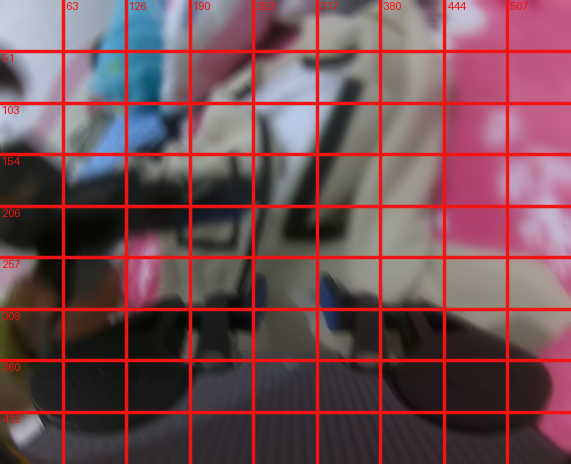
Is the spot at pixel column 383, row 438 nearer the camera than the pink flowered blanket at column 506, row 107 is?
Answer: yes
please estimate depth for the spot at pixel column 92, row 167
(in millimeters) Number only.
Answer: 586
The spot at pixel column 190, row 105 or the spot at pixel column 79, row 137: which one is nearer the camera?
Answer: spot at pixel column 190, row 105
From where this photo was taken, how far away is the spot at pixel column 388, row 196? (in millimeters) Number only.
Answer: 179
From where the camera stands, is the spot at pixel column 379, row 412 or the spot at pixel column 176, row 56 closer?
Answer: spot at pixel column 379, row 412
